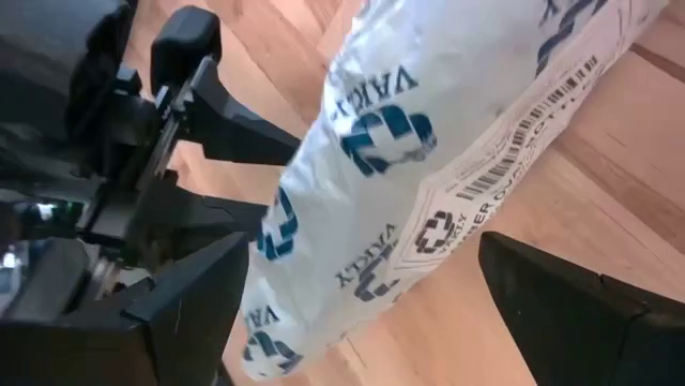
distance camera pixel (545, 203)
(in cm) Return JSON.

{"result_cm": 15.4}

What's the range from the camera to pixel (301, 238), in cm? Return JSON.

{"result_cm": 12.6}

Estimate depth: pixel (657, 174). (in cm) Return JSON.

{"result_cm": 13.2}

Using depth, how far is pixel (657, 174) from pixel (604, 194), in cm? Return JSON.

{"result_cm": 1.8}

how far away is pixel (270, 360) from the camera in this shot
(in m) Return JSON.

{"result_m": 0.150}

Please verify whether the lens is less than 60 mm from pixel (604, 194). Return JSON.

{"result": false}

